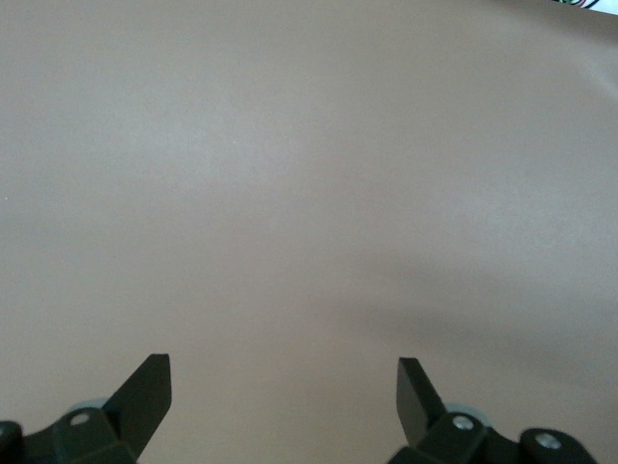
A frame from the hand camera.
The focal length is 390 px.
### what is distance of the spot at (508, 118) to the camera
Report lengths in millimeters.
599 mm

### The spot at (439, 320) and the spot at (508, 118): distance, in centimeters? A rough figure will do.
34 cm

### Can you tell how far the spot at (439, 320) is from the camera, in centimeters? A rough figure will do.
62 cm

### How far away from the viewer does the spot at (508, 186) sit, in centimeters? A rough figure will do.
61 cm

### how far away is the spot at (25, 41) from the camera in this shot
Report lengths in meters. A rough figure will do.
0.60 m

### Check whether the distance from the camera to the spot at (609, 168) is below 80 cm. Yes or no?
yes

